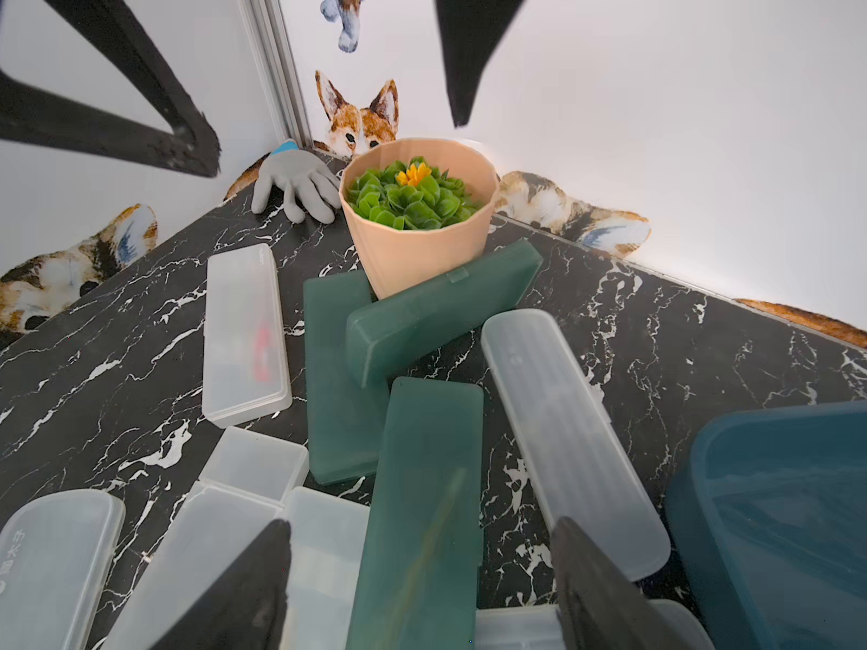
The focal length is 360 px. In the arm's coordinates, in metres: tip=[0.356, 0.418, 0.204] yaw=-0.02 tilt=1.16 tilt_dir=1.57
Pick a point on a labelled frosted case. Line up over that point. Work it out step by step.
Labelled frosted case: pixel (587, 483)
Going straight down, the gripper lands at: (428, 595)
Gap right in the picture ~ 0.119 m
Gap up in the picture ~ 0.072 m
Picture right, in the arm's axes = (cos(yaw), sin(yaw)) = (cos(-0.02), sin(-0.02)) = (1.000, -0.020)
Picture up, in the arm's axes = (-sin(yaw), cos(yaw)) = (0.020, 1.000)
Move = gap right * picture right + gap up * picture up = 0.119 * (1.000, -0.020) + 0.072 * (0.020, 1.000) = (0.120, 0.070) m
New position = tip + move = (0.356, 0.418) + (0.120, 0.070) = (0.476, 0.488) m
Distance to move = sqrt(0.120**2 + 0.070**2) = 0.139 m
Lined up already (within 0.02 m)? 0.139 >= 0.02, so no
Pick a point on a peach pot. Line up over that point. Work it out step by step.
Peach pot: pixel (402, 255)
Going straight down, the gripper lands at: (428, 595)
Gap right in the picture ~ -0.021 m
Gap up in the picture ~ 0.210 m
Picture right, in the arm's axes = (cos(yaw), sin(yaw)) = (cos(-0.02), sin(-0.02)) = (1.000, -0.020)
Picture up, in the arm's axes = (-sin(yaw), cos(yaw)) = (0.020, 1.000)
Move = gap right * picture right + gap up * picture up = -0.021 * (1.000, -0.020) + 0.210 * (0.020, 1.000) = (-0.017, 0.210) m
New position = tip + move = (0.356, 0.418) + (-0.017, 0.210) = (0.339, 0.628) m
Distance to move = sqrt((-0.017)**2 + 0.210**2) = 0.211 m
Lined up already (within 0.02 m)? 0.211 >= 0.02, so no
